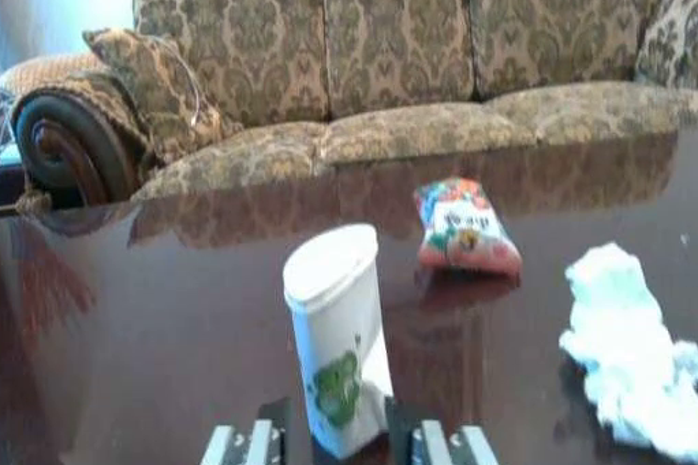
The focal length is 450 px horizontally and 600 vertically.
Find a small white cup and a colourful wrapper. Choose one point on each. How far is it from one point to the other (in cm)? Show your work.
Small white cup: at (349, 409), depth ≈ 25.0 cm
Colourful wrapper: at (466, 237), depth ≈ 40.6 cm
Gap in the image plane ≈ 14.6 cm
Depth gap = 40.6 - 25.0 = 15.6 cm
Total distance = √(gap in the image plane² + depth gap²) = √(14.6² + 15.6²) = 21.4 cm
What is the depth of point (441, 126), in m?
1.16
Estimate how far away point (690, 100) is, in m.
1.07
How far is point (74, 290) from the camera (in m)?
0.51
